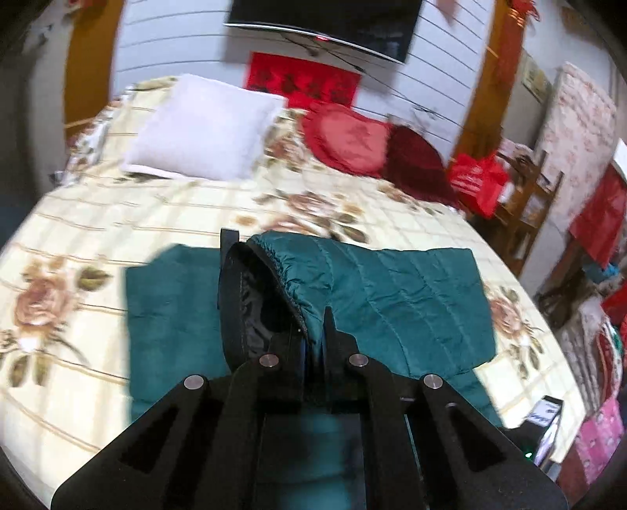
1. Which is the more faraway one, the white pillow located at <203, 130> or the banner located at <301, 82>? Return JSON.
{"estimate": "banner"}
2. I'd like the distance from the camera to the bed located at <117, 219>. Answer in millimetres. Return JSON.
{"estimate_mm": 371}
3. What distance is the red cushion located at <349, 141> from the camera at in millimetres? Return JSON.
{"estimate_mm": 901}
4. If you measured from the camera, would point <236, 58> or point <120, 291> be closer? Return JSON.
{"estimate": "point <120, 291>"}
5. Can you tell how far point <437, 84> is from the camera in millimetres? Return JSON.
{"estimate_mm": 848}
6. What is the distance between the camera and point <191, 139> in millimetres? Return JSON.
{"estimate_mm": 541}
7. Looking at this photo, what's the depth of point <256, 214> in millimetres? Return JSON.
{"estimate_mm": 494}
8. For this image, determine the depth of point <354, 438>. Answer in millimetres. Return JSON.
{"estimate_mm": 191}
